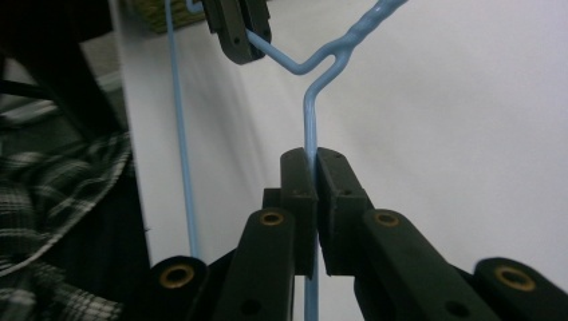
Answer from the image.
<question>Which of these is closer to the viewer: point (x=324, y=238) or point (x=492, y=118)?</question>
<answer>point (x=324, y=238)</answer>
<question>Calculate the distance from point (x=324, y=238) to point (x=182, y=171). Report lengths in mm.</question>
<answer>196</answer>
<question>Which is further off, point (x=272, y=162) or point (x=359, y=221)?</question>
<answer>point (x=272, y=162)</answer>
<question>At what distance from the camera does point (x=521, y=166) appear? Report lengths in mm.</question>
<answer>225</answer>
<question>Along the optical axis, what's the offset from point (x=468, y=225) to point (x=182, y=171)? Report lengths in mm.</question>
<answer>43</answer>
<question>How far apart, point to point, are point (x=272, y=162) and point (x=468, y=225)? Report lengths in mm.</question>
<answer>156</answer>
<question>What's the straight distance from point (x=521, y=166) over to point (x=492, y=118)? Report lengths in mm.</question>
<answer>46</answer>
